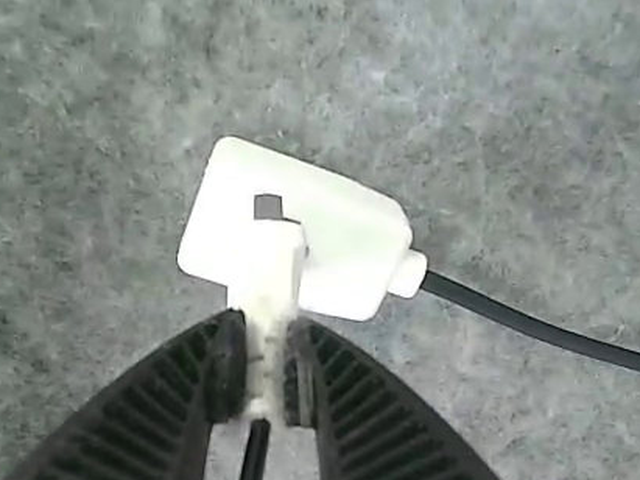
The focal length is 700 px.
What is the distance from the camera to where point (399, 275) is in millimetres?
168

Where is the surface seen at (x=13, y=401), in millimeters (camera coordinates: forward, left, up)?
(198, 86, -45)

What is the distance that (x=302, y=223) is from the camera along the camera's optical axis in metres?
0.150

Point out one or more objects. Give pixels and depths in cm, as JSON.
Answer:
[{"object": "white outlet block", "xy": [332, 242], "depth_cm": 16.0}, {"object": "small white two-prong plug", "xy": [271, 275], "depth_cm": 14.2}]

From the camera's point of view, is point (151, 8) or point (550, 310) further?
point (550, 310)

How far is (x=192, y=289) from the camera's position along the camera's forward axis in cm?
18.5

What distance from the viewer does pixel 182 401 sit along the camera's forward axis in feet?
0.356

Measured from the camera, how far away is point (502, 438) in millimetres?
202

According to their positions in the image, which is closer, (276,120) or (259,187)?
(259,187)

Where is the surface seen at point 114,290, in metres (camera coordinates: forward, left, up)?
(0.185, 0.054, -0.013)

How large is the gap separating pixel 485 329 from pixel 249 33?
98mm

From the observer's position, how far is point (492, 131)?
170mm

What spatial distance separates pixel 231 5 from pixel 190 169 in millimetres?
40

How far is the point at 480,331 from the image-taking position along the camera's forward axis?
189 millimetres

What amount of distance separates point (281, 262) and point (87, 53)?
0.069m

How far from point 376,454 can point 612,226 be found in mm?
110

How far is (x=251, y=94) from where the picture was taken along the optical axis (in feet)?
0.545

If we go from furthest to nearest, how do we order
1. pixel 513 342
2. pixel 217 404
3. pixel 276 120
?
pixel 513 342, pixel 276 120, pixel 217 404
